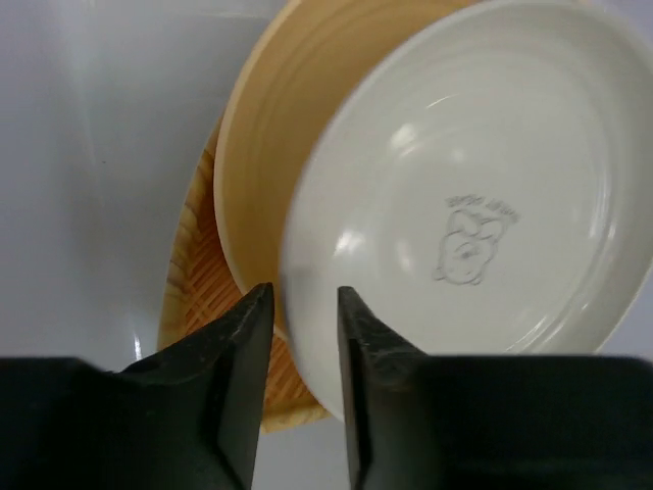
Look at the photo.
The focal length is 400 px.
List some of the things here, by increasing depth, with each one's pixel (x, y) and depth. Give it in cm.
1. beige plate: [310, 57]; 16.2 cm
2. brown wicker basket: [200, 285]; 17.1 cm

